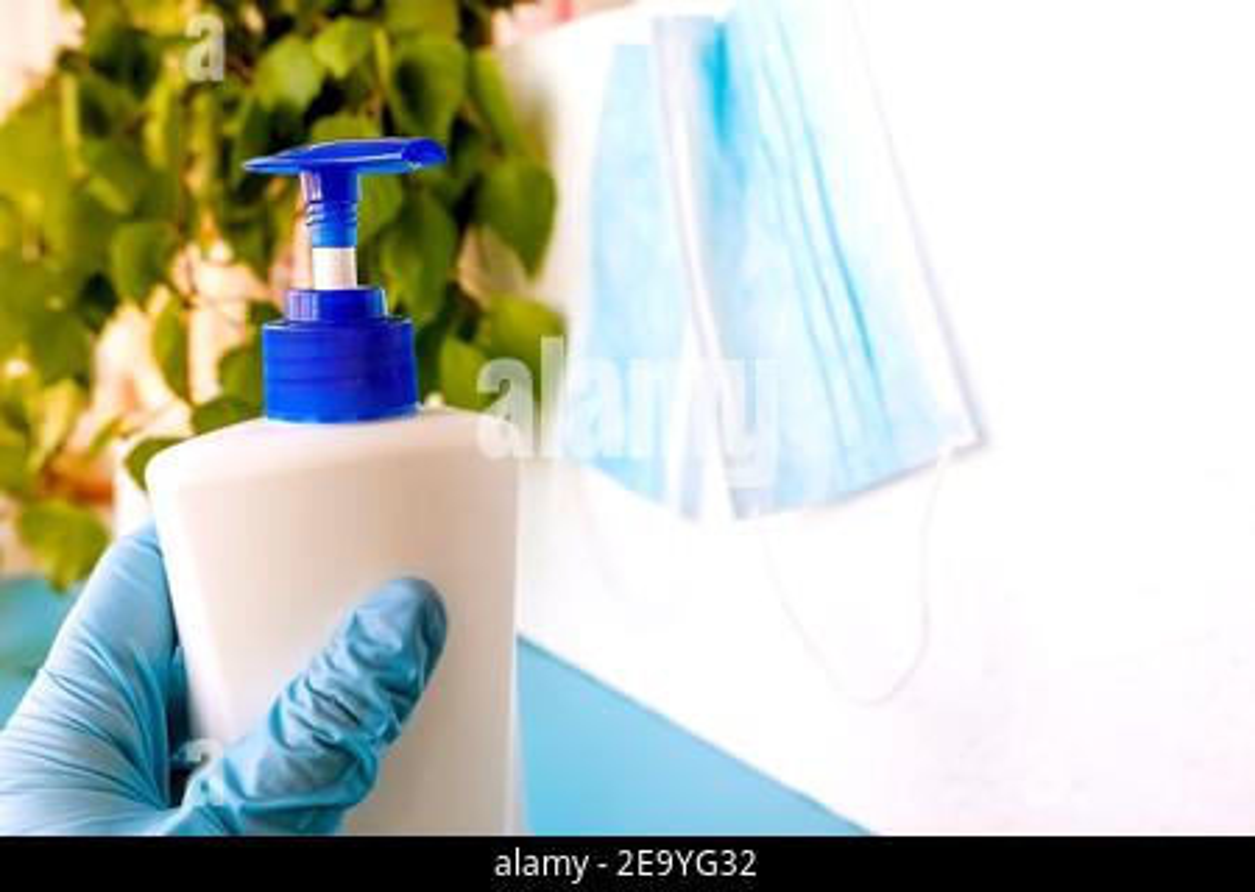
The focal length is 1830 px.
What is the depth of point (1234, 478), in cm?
46.0
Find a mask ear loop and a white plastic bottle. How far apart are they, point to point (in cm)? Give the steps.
Mask ear loop: at (921, 606), depth ≈ 55.2 cm
White plastic bottle: at (350, 525), depth ≈ 41.1 cm
Offset in the image plane ≈ 15.4 cm
Depth offset = 55.2 − 41.1 = 14.1 cm
Total distance = √(offset in the image plane² + depth offset²) = √(15.4² + 14.1²) = 20.9 cm
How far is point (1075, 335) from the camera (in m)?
0.492
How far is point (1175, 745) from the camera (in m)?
0.485
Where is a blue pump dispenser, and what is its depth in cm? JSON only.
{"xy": [336, 310], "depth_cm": 42.5}
